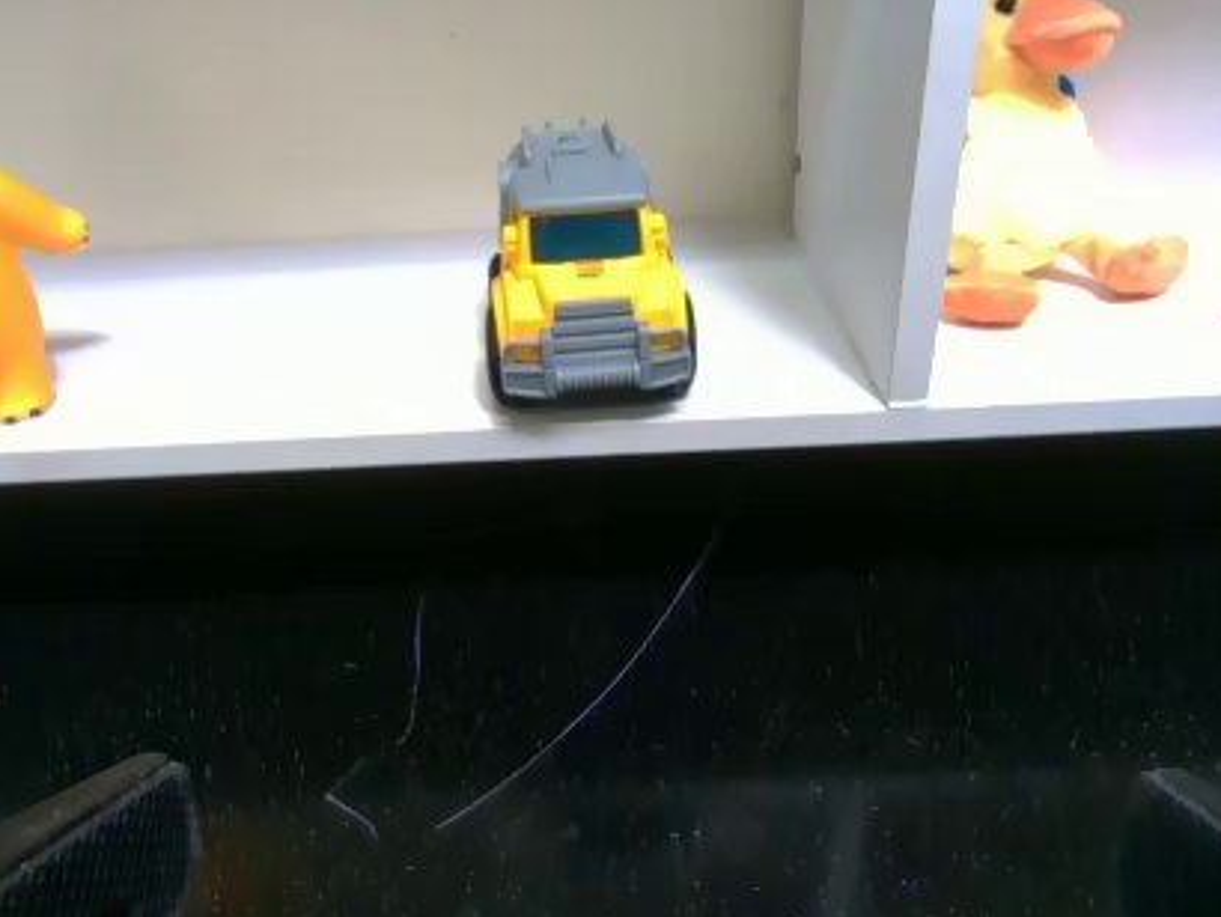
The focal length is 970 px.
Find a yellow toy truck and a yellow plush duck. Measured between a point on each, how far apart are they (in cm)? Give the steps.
Yellow toy truck: pixel (594, 311), depth ≈ 27.2 cm
Yellow plush duck: pixel (1037, 200), depth ≈ 34.5 cm
Offset in the image plane ≈ 16.9 cm
Depth offset = 34.5 − 27.2 = 7.3 cm
Straight-line distance = √(offset in the image plane² + depth offset²) = √(16.9² + 7.3²) = 18.4 cm
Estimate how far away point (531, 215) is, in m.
0.27
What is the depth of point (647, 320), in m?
0.27
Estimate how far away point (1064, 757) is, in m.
0.30
